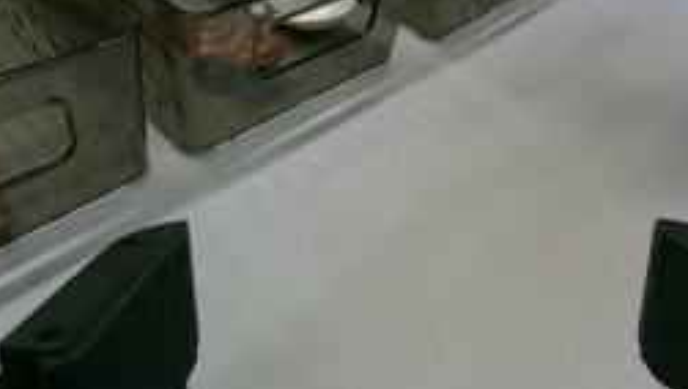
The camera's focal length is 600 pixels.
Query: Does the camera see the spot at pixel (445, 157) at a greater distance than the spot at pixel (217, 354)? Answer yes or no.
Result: yes
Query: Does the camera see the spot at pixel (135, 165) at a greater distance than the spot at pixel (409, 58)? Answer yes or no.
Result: no
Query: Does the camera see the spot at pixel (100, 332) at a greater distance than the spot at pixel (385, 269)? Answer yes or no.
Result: no
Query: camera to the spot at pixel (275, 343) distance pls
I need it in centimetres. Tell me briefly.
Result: It's about 22.8 cm away.
